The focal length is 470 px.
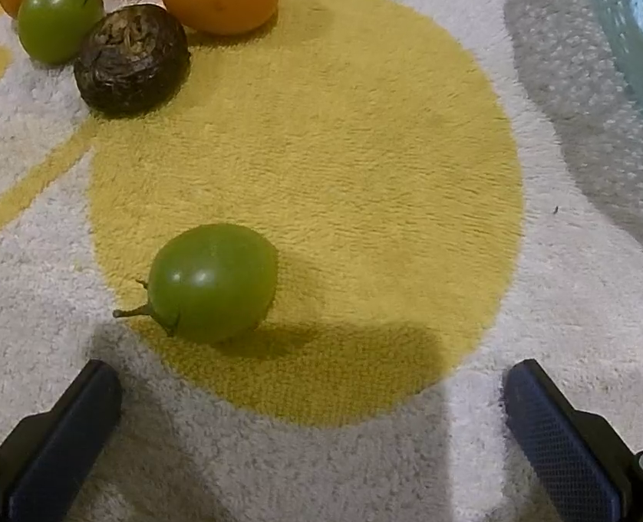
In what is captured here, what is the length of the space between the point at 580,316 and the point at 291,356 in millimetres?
78

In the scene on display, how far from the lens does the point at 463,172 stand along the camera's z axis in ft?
0.428

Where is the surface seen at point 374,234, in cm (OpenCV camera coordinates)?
(1.4, -0.7, 12.4)

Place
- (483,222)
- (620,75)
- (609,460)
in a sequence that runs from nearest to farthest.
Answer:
(609,460)
(483,222)
(620,75)

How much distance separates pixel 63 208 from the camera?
4.92 inches

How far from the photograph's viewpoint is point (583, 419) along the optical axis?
80 millimetres

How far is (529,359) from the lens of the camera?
0.342 feet

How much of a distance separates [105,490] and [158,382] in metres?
0.032

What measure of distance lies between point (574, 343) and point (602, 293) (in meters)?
0.018

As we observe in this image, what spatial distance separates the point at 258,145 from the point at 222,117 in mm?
16

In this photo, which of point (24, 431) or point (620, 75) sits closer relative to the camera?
point (24, 431)

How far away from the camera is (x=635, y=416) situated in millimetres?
103

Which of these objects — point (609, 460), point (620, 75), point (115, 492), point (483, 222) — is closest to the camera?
point (609, 460)

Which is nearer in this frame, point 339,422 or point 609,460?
point 609,460

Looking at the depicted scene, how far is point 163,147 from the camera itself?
134 mm

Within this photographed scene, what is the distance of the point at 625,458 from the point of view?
2.63 inches

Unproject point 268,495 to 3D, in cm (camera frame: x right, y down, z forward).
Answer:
(-1.2, 5.4, 9.9)

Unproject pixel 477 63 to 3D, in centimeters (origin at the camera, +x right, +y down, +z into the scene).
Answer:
(5.5, -6.8, 14.7)

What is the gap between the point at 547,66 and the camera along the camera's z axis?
5.76 inches

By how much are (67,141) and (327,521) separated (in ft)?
0.443

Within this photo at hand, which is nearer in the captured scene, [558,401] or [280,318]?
[558,401]

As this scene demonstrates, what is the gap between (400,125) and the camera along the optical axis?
0.137 metres

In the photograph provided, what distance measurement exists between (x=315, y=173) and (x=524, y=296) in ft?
0.218
